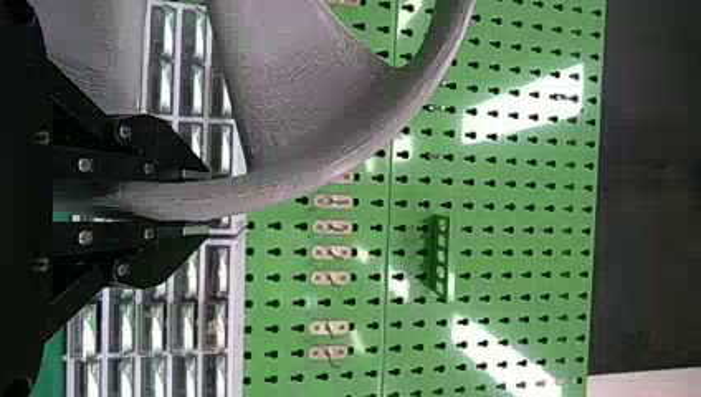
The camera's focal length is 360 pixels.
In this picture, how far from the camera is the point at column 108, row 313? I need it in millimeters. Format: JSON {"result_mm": 484}
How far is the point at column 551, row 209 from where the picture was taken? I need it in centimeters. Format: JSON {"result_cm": 79.1}
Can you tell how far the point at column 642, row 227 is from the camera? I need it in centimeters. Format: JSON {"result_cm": 91.0}
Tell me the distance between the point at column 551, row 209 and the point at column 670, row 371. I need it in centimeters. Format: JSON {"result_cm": 57.6}
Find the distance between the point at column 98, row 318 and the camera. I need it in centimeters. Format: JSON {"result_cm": 48.2}
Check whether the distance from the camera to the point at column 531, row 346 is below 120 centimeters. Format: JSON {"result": true}
